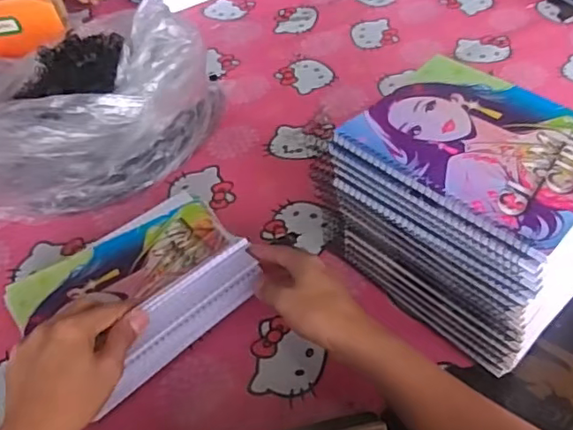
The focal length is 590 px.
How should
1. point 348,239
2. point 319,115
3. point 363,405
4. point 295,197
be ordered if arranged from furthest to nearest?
point 319,115, point 295,197, point 348,239, point 363,405

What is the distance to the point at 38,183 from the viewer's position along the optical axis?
69.3 cm

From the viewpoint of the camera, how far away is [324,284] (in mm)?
505

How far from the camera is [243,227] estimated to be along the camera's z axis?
69.1cm

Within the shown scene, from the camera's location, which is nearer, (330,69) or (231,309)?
(231,309)

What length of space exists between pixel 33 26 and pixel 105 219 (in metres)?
0.400

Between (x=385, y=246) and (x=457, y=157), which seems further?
(x=385, y=246)

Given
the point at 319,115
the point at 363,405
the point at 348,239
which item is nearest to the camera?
the point at 363,405

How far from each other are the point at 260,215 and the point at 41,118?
9.82 inches

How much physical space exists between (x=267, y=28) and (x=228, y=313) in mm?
556

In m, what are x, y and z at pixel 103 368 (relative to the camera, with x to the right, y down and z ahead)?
(-0.136, 0.115, 0.481)

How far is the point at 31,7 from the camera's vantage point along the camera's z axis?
92.9 cm

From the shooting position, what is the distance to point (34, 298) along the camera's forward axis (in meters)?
0.603

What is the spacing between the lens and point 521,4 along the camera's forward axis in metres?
0.923

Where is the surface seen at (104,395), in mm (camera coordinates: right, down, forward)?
(-131, 132, 469)

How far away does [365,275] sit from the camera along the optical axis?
609 mm

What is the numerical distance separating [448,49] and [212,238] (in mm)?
496

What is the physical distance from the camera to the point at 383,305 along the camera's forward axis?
1.973 feet

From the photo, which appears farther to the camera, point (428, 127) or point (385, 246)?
point (385, 246)

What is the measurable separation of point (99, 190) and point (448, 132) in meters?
0.430

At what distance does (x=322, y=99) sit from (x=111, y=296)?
0.405 meters

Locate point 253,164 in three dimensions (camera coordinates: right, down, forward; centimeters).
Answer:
(-3.8, -6.5, 75.7)

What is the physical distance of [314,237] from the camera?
66.2cm
